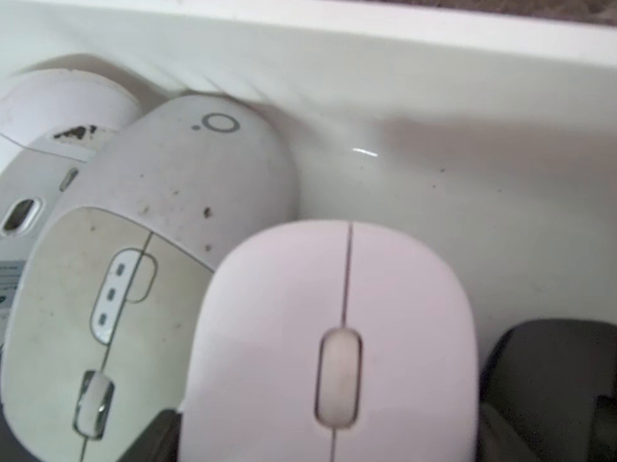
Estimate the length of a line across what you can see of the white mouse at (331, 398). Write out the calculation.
Physical size: about 5.6 cm
Edge pixels: (185, 393), (477, 404)
Apparent size = sqrt((477 - 185)^2 + (404 - 393)^2) = 292 px
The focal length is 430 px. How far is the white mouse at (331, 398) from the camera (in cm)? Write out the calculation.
Depth = focal length * physical size / apparent size = 430 * 5.6 / 292 = 8.2 cm
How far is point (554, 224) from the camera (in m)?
0.124
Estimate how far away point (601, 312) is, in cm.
11.9
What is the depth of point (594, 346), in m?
0.101
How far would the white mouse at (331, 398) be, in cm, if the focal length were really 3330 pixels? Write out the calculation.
Depth = focal length * physical size / apparent size = 3330 * 5.6 / 292 = 63.9 cm
